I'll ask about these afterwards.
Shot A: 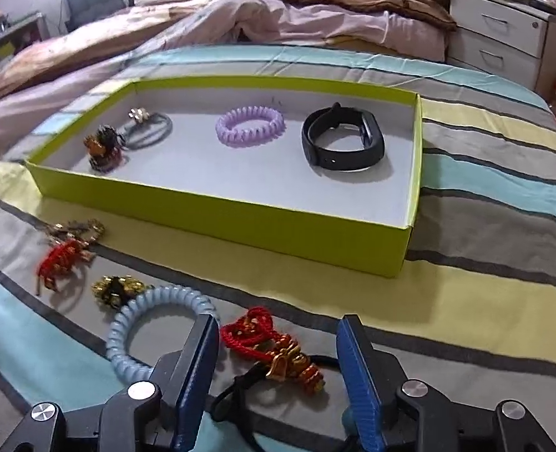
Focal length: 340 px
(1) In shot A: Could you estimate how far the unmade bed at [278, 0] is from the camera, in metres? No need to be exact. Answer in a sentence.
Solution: It's about 0.88 metres away.
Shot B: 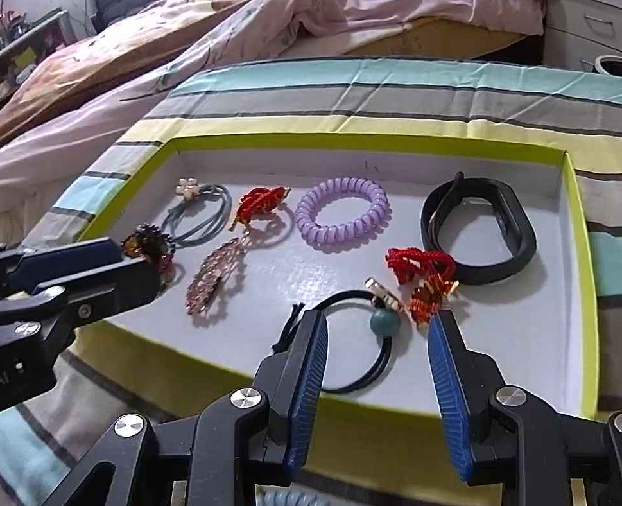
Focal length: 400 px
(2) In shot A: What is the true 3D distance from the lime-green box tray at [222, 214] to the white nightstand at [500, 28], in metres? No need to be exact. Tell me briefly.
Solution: Roughly 1.24 metres.
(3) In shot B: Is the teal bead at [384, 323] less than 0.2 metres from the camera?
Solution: Yep
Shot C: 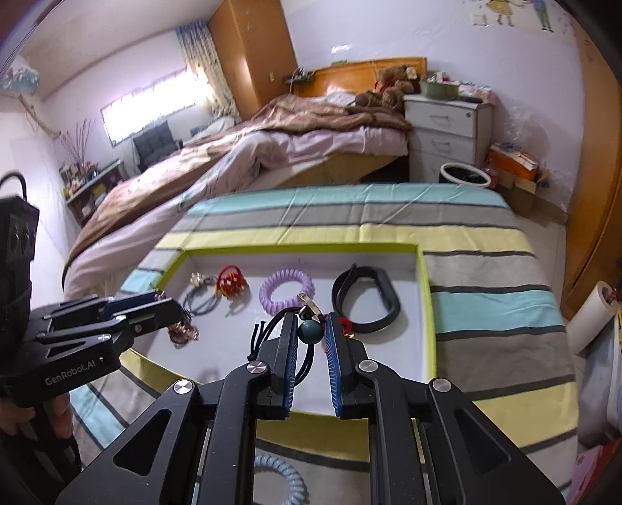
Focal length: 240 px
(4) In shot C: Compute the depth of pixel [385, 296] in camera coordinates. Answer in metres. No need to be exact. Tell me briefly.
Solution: About 0.19 metres from the camera.
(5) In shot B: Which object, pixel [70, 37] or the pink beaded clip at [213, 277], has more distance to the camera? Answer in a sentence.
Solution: The farther one is pixel [70, 37].
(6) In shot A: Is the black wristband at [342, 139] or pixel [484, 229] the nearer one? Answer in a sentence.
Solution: That would be pixel [484, 229].
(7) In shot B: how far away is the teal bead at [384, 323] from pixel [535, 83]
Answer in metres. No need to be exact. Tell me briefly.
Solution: About 0.27 metres, straight-line.
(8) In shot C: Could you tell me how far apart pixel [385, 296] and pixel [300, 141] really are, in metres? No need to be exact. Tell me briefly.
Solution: Roughly 0.89 metres.
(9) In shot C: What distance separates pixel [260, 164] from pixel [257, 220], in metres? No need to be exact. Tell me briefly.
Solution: Best guess: 0.56 metres.
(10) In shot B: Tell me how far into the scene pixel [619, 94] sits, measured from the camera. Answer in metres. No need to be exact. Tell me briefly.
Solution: About 0.25 metres.
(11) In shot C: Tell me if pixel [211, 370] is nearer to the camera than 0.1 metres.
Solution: Nope
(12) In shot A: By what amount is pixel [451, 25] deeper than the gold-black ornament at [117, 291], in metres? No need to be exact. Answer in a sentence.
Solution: I'd say 0.83 metres.
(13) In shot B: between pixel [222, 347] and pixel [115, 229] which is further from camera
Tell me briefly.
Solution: Pixel [115, 229].
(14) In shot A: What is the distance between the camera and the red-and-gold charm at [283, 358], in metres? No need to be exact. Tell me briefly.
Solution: Looks like 0.12 metres.
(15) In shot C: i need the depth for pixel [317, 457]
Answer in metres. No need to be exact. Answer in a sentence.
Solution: The depth is 0.12 metres.
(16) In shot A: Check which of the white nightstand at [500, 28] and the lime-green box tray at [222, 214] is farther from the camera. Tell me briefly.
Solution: The white nightstand, I'd say.
